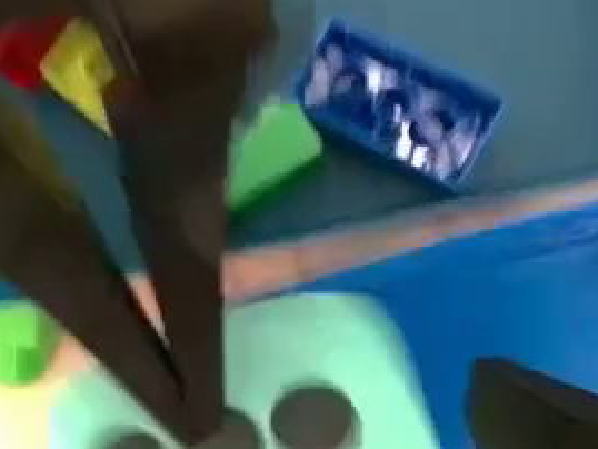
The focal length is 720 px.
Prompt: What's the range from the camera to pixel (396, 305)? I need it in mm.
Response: 265 mm.

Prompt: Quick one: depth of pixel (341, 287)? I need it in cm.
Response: Roughly 23.4 cm from the viewpoint.

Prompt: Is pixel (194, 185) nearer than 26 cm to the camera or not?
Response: yes

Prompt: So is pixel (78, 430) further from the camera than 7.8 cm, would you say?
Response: yes

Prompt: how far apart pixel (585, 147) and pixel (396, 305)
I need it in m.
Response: Approximately 0.080 m.

